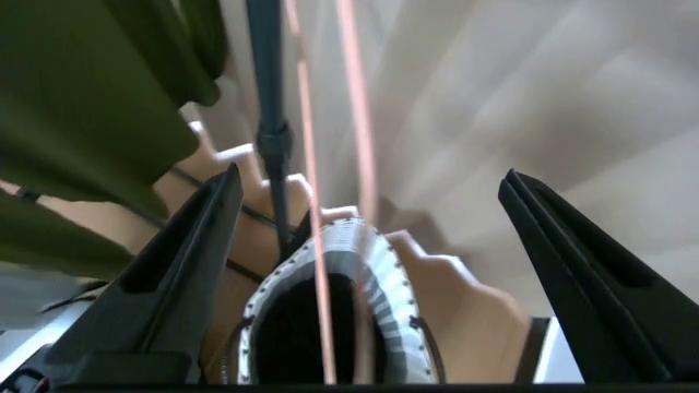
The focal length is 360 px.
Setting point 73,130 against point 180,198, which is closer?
point 73,130

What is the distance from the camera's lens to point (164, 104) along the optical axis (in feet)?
1.777

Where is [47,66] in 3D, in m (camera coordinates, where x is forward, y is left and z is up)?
(0.350, 0.298, 0.131)

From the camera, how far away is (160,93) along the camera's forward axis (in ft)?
1.697

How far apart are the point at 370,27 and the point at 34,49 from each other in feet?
1.228

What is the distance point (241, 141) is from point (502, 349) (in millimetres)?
1035

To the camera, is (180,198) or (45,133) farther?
(180,198)

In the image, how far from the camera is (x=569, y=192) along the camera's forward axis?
641 mm

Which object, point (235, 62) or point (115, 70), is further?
point (235, 62)

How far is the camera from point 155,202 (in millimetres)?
655

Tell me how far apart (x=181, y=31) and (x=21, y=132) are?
0.825 ft

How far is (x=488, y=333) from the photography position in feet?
3.686

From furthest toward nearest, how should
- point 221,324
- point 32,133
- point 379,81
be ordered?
1. point 221,324
2. point 379,81
3. point 32,133

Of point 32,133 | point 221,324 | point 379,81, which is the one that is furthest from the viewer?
point 221,324

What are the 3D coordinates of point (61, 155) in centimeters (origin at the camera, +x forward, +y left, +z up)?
(41.2, 33.5, 4.9)

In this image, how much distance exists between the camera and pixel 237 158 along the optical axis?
112.0cm

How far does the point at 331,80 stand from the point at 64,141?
406mm

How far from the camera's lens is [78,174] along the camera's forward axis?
456 mm

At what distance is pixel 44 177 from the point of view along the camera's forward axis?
0.429m

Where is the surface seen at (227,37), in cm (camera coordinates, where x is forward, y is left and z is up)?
(62.4, 21.1, 28.2)

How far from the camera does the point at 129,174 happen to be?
1.840ft

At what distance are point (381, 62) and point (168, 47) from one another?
312 millimetres

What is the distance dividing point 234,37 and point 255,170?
54.7 centimetres
